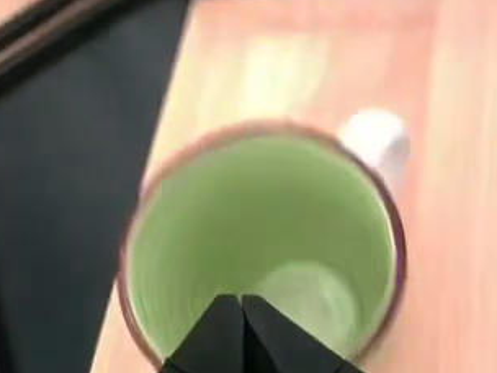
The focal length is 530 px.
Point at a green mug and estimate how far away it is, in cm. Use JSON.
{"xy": [265, 220], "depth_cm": 21.6}
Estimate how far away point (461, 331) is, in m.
0.23
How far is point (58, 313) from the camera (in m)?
0.48
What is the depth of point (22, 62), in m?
0.61
